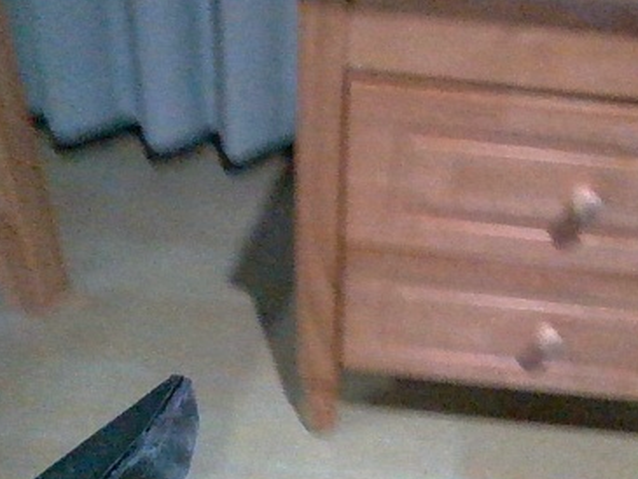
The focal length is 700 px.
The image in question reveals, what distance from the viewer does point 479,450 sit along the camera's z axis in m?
0.715

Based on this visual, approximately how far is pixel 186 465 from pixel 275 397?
27.56 inches

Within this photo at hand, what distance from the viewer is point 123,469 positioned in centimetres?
8.2

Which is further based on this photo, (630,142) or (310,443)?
(310,443)

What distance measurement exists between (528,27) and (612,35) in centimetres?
5.6

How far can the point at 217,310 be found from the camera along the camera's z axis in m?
0.915

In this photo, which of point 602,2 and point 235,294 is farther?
point 235,294

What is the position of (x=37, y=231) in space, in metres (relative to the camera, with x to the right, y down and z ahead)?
(-0.331, -0.009, 0.874)

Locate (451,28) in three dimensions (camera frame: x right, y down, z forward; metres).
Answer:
(0.090, -0.142, 0.467)

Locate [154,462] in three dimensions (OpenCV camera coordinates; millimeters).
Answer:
(-20, 28, 89)

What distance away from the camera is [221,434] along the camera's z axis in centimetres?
74.6

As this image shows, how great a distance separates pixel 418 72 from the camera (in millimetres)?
489

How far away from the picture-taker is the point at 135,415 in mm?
91

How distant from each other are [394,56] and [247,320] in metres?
0.491

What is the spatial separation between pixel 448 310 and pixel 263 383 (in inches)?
11.40

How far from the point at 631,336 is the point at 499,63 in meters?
0.271

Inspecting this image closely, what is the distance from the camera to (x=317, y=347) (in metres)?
0.648

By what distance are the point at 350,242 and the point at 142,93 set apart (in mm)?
753

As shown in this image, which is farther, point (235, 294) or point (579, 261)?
point (235, 294)

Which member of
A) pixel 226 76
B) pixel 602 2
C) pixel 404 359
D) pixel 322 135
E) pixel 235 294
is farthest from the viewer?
pixel 226 76

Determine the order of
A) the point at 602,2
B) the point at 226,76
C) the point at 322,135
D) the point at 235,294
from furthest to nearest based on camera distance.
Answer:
the point at 226,76, the point at 235,294, the point at 322,135, the point at 602,2

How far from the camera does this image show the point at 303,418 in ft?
2.493

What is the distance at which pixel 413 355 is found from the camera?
25.15 inches
